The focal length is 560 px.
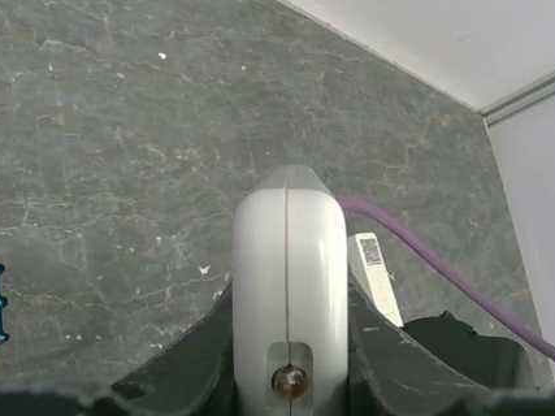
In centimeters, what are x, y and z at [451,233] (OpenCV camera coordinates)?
(23.7, 3.4, 75.2)

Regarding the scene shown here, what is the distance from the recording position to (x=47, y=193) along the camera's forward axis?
0.402 metres

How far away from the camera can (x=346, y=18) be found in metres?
0.746

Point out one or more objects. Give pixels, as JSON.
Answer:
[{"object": "remote", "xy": [374, 277]}]

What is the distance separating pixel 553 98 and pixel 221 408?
991mm

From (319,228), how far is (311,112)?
1.871 feet

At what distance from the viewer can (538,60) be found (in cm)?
87.5

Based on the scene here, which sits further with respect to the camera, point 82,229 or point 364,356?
point 82,229

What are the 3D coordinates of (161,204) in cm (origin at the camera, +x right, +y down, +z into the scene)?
(-9.4, -0.3, 46.2)

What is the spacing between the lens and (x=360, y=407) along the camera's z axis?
0.269ft

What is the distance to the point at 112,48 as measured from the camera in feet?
1.594

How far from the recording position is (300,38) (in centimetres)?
68.1

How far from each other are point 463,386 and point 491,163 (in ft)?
3.028

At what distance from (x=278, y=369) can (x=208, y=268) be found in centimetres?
39.1

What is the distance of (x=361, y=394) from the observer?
0.080 meters

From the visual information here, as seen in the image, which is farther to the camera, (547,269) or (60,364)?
(547,269)

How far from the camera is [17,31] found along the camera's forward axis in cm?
43.2

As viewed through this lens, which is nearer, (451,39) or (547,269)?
(451,39)
